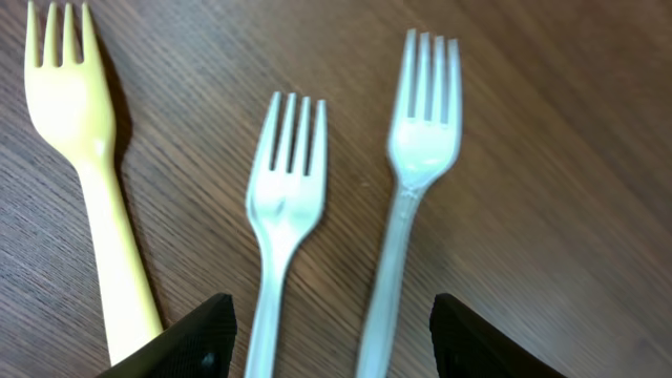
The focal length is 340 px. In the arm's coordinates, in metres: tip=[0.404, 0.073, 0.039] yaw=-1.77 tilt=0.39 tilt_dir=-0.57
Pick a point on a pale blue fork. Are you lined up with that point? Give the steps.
Pale blue fork: pixel (281, 211)
Where the gripper would land: (316, 257)
Offset right in the image ≈ -0.015 m
Offset up in the image ≈ 0.023 m
Image right, in the arm's axes = (cos(yaw), sin(yaw)) = (cos(-1.77), sin(-1.77)) = (-0.198, -0.980)
Image up, in the arm's axes = (-sin(yaw), cos(yaw)) = (0.980, -0.198)
Move = offset right × image right + offset up × image up = -0.015 × (-0.198, -0.980) + 0.023 × (0.980, -0.198) = (0.026, 0.010) m
Target = tip + move = (0.404, 0.073) + (0.026, 0.010) = (0.430, 0.083) m
Length of the move = √(0.026² + 0.010²) = 0.028 m
Lined up (within 0.02 m)? 0.028 ≥ 0.02, so no
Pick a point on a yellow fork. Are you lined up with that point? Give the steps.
Yellow fork: pixel (89, 179)
Where the gripper would land: (316, 257)
Offset right in the image ≈ -0.083 m
Offset up in the image ≈ 0.034 m
Image right, in the arm's axes = (cos(yaw), sin(yaw)) = (cos(-1.77), sin(-1.77)) = (-0.198, -0.980)
Image up, in the arm's axes = (-sin(yaw), cos(yaw)) = (0.980, -0.198)
Move = offset right × image right + offset up × image up = -0.083 × (-0.198, -0.980) + 0.034 × (0.980, -0.198) = (0.050, 0.075) m
Target = tip + move = (0.404, 0.073) + (0.050, 0.075) = (0.454, 0.148) m
Length of the move = √(0.050² + 0.075²) = 0.090 m
Lined up (within 0.02 m)? 0.090 ≥ 0.02, so no
